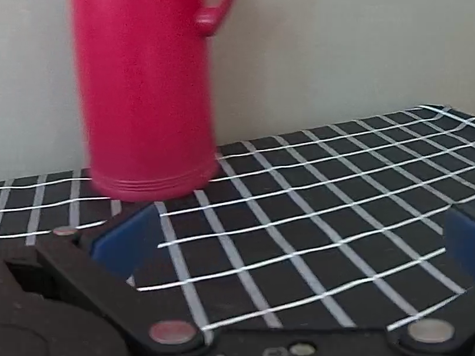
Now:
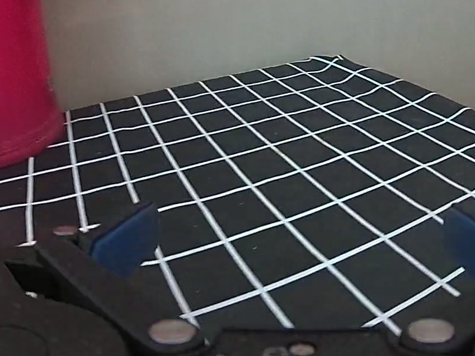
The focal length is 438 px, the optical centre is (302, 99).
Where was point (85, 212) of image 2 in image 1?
[278, 240]
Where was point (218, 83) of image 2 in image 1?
[346, 127]
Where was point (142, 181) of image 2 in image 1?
[320, 213]
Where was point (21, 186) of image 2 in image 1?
[198, 216]
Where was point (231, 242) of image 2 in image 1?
[420, 260]
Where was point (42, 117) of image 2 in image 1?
[206, 154]
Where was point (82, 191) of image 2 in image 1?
[265, 222]
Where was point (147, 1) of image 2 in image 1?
[285, 49]
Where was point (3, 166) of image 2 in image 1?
[167, 197]
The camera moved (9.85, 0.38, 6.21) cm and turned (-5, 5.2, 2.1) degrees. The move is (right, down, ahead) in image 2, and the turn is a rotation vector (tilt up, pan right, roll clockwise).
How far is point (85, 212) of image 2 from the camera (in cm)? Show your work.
Match in image 1: (278, 240)
Lens distortion: too large to triangulate
Estimated depth: about 25.3 cm
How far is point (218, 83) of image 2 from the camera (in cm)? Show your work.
Match in image 1: (346, 127)
Lens distortion: small
Without the rotation = (346, 127) rotated by (5, -5.2, -2.1) degrees = (306, 88)
Shift in x = 306 - 218 = 88 px
Pixels from centre = 306 - 302 = 4 px
Depth = (focal length * move right - pixels from centre * move ahead) / shift = (438 * 9.85 - 4 * 6.21) / 88 = (4314.3 - 24.84) / 88 = 4289.46 / 88 = 48.7 cm
